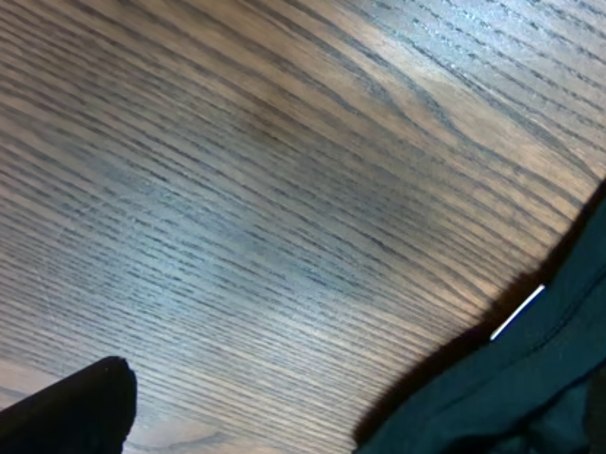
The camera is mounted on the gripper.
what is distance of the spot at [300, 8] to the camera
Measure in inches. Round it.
Roughly 5 inches.
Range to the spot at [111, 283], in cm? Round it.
Roughly 17 centimetres.
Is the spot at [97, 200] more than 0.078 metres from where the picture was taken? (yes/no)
Yes.
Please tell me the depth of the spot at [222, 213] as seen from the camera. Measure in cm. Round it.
Roughly 15 centimetres.
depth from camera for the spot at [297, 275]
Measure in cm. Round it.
Roughly 16 centimetres.
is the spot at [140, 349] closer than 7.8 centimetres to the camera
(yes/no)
No.
